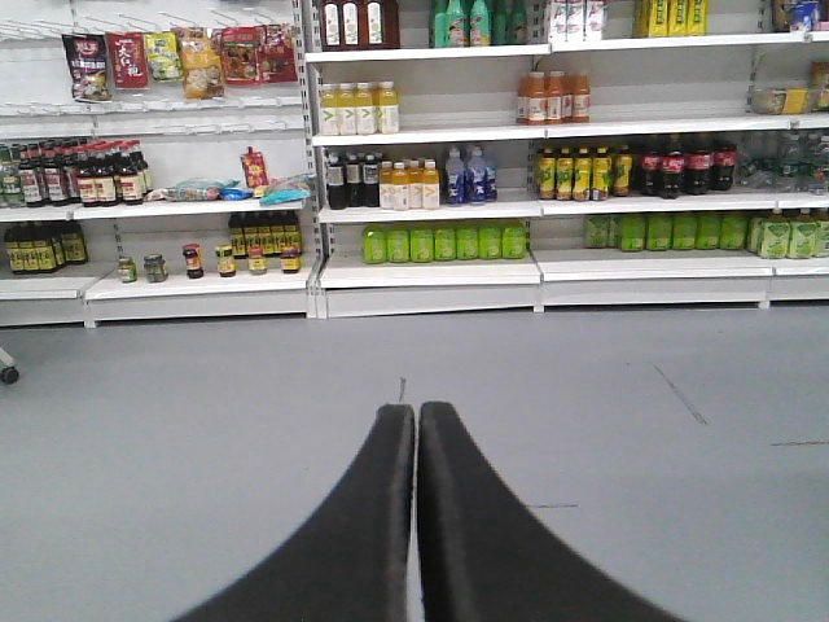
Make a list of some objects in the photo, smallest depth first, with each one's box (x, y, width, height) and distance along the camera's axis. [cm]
1. green bottle: [492, 0, 17, 45]; 242.0 cm
2. orange juice bottle: [545, 71, 20, 53]; 244.2 cm
3. orange juice bottle: [391, 162, 18, 49]; 246.7 cm
4. orange juice bottle: [573, 71, 18, 52]; 248.1 cm
5. green bottle: [759, 209, 32, 50]; 248.6 cm
6. green bottle: [788, 209, 29, 50]; 248.6 cm
7. red snack bag: [106, 32, 43, 57]; 256.6 cm
8. red snack bag: [221, 27, 42, 59]; 257.6 cm
9. small glass jar: [144, 254, 24, 28]; 259.3 cm
10. red snack bag: [259, 23, 39, 60]; 259.7 cm
11. small glass jar: [215, 245, 21, 32]; 260.4 cm
12. small glass jar: [247, 246, 21, 30]; 262.2 cm
13. green bottle: [720, 211, 29, 39]; 262.4 cm
14. small glass jar: [118, 257, 19, 27]; 262.8 cm
15. green bottle: [646, 213, 28, 38]; 263.0 cm
16. green bottle: [696, 211, 25, 39]; 263.7 cm
17. green bottle: [409, 223, 26, 40]; 263.8 cm
18. green bottle: [619, 214, 29, 37]; 263.9 cm
19. green bottle: [671, 213, 26, 37]; 264.5 cm
20. green bottle: [363, 225, 24, 39]; 265.4 cm

